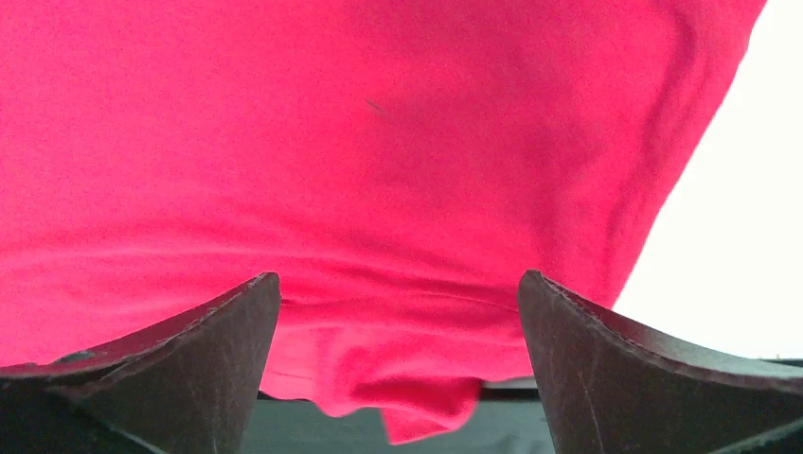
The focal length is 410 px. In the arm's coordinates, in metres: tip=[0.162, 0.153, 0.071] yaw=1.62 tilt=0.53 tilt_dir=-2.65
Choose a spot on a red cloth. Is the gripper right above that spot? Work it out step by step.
Red cloth: at (394, 150)
Where the gripper would land: (422, 217)
Offset right in the image: about -0.013 m
Offset up in the image: about 0.032 m
Image right, in the arm's axes = (cos(yaw), sin(yaw)) = (cos(1.62), sin(1.62)) = (-0.049, 0.999)
Image up, in the arm's axes = (-sin(yaw), cos(yaw)) = (-0.999, -0.049)
Move = offset right * image right + offset up * image up = -0.013 * (-0.049, 0.999) + 0.032 * (-0.999, -0.049) = (-0.031, -0.015) m
Target = tip + move = (0.162, 0.153) + (-0.031, -0.015) = (0.131, 0.138) m
Distance to move = sqrt((-0.031)^2 + (-0.015)^2) = 0.034 m
Lined up (within 0.02 m)? 0.034 >= 0.02, so no
